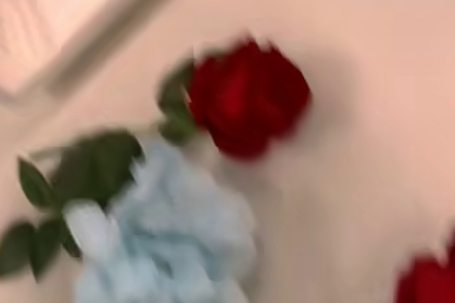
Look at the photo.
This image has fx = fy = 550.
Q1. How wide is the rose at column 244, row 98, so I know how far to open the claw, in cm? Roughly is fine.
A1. 8 cm

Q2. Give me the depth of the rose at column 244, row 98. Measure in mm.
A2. 363 mm

